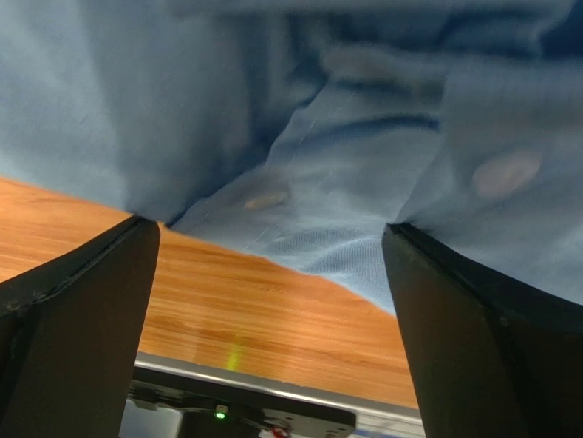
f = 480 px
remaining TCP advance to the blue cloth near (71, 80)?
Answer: That'd be 2 cm.
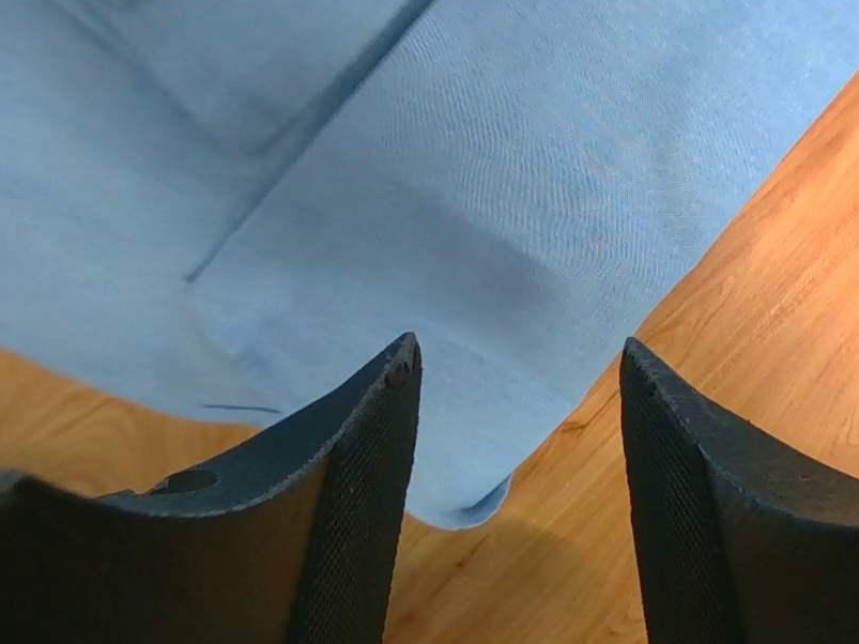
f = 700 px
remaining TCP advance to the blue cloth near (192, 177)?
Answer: That'd be 4 cm.
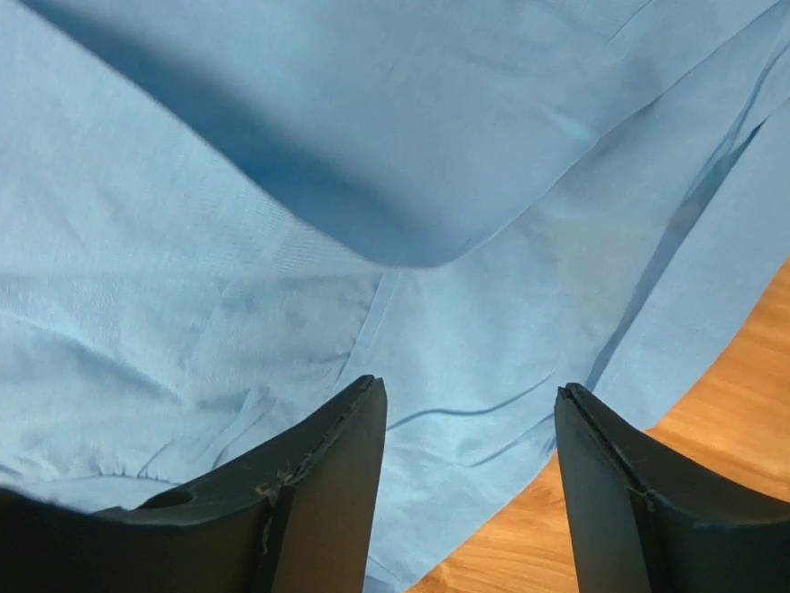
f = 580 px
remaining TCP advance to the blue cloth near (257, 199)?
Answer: That'd be 10 cm.
